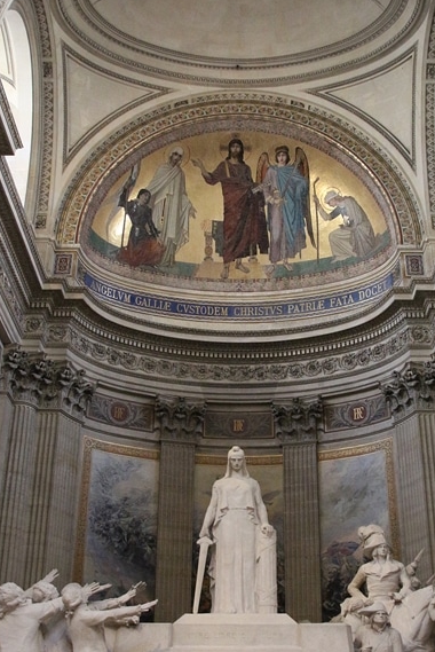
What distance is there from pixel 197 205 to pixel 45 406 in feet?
22.1

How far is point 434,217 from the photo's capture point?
19501mm

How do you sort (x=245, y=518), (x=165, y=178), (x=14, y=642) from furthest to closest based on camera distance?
(x=165, y=178) > (x=245, y=518) > (x=14, y=642)

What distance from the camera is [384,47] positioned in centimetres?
1982

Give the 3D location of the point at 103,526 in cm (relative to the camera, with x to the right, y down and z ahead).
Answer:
(-225, 396, 1827)

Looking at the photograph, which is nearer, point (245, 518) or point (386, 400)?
point (245, 518)

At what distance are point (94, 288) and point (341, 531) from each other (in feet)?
24.3

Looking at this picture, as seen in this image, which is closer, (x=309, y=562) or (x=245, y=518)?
(x=245, y=518)

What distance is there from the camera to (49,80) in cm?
1971

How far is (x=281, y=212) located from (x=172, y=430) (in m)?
5.93

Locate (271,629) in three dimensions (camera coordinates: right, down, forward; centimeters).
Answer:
(60, 333, 1008)

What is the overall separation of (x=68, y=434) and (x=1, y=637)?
942 centimetres

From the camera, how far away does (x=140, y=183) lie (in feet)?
70.3

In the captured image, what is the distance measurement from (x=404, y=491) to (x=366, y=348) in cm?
336

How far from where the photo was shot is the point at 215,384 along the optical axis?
20.4m

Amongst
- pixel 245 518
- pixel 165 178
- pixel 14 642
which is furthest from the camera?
pixel 165 178

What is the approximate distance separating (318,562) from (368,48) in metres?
10.9

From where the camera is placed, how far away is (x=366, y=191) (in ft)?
69.0

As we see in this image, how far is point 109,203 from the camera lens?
21117 millimetres

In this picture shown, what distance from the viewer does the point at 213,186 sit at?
22.1m

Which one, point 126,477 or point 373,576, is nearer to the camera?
point 373,576

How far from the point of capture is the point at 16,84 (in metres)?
19.3

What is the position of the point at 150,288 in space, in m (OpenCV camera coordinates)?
(-1.54, -0.87, 21.32)
